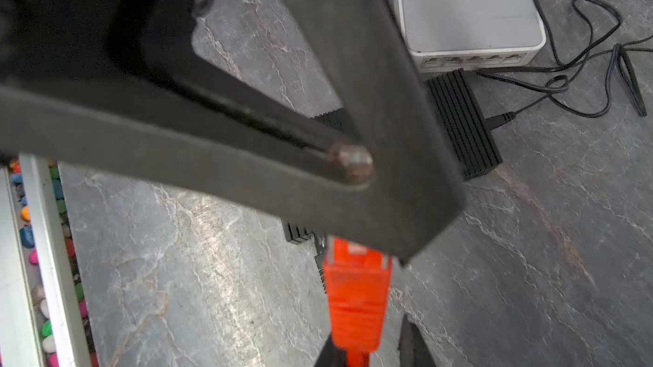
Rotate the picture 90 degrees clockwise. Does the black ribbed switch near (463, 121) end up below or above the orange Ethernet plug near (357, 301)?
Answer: below
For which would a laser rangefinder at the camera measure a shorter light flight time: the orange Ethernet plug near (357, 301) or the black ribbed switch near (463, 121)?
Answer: the orange Ethernet plug
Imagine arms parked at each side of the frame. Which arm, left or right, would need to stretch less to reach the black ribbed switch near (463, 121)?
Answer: right
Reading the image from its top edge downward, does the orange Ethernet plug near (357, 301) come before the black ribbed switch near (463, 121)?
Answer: no
